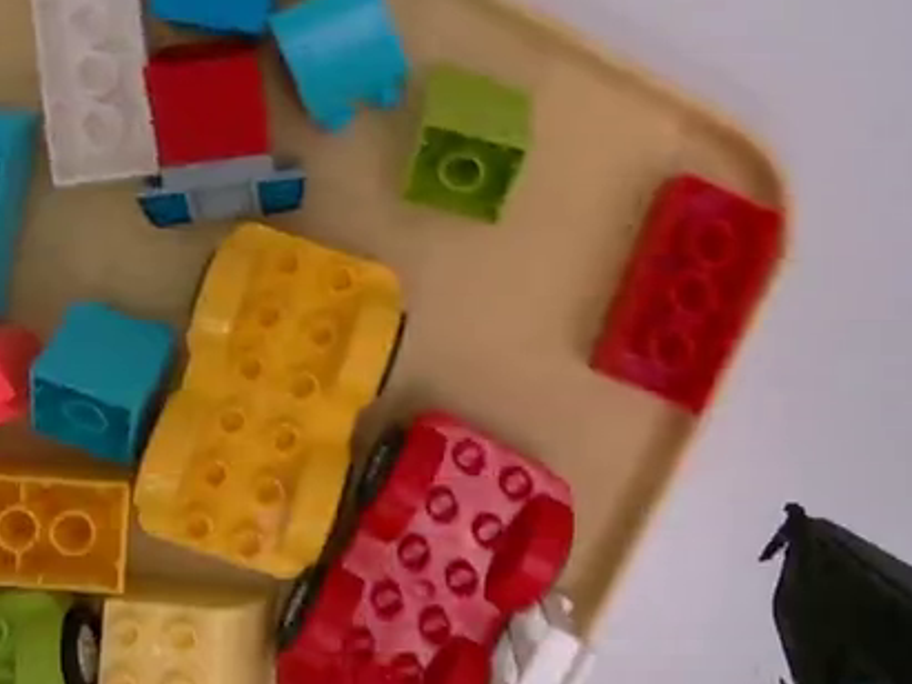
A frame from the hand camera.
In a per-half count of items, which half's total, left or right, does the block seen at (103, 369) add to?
left
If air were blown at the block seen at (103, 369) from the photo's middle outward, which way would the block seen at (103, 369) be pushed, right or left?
left
